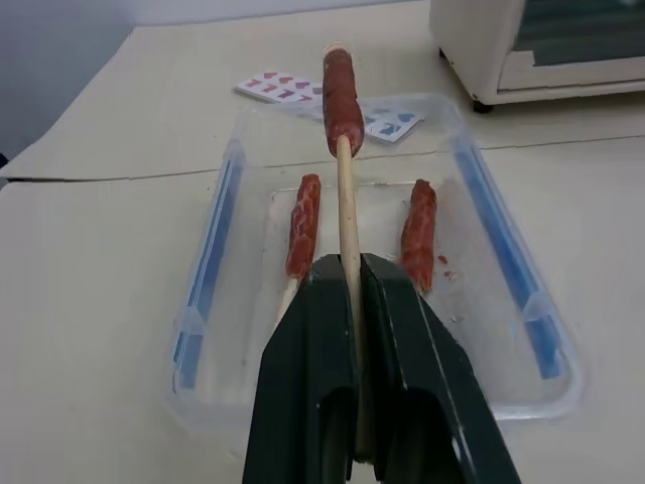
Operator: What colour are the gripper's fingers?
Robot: Black or very dark
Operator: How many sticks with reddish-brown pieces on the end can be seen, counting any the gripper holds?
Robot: There are three of them.
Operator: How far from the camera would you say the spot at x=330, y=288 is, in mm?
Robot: 74 millimeters
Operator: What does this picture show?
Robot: A dark gripper holds a wooden stick with a sausage-like piece on its end above a clear plastic container with two more like it, on a pale tabletop.
